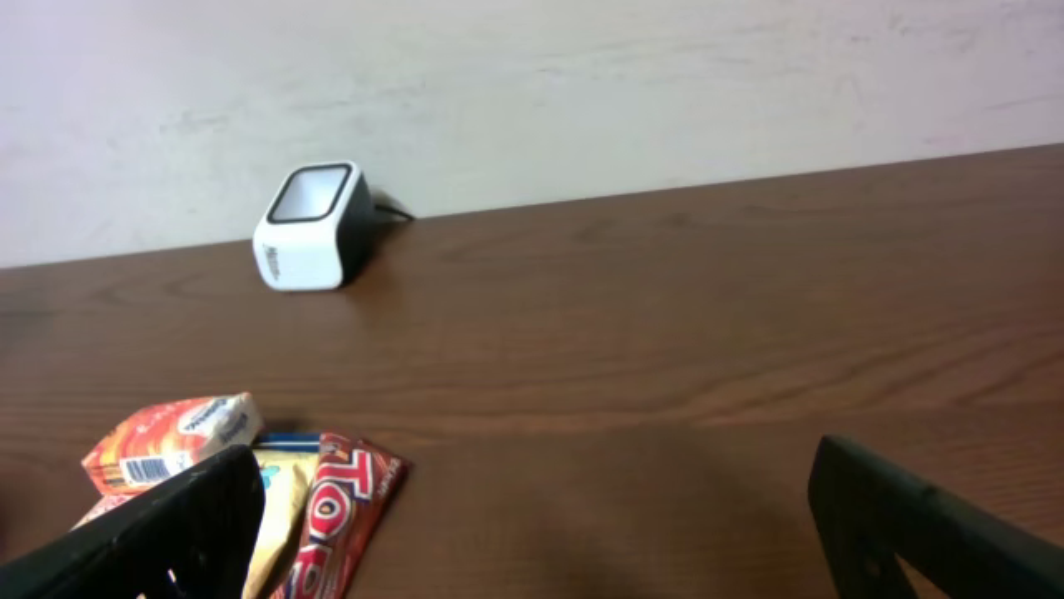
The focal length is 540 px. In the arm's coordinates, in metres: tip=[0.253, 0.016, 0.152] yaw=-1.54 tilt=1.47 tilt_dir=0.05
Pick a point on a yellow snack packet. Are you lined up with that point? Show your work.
Yellow snack packet: pixel (286, 466)
Where the gripper would land if lowered vertically: below the image
Offset right in the image: about -0.155 m
Offset up in the image: about 0.141 m
Image right, in the arm's axes = (cos(yaw), sin(yaw)) = (cos(-1.54), sin(-1.54)) = (0.031, -1.000)
Image up, in the arm's axes = (-sin(yaw), cos(yaw)) = (1.000, 0.031)
Move = offset right * image right + offset up * image up = -0.155 * (0.031, -1.000) + 0.141 * (1.000, 0.031) = (0.136, 0.159) m
New position = tip + move = (0.253, 0.016) + (0.136, 0.159) = (0.389, 0.175) m
Distance to move = sqrt(0.136^2 + 0.159^2) = 0.209 m
Lined up (within 0.02 m)? 0.209 >= 0.02, so no
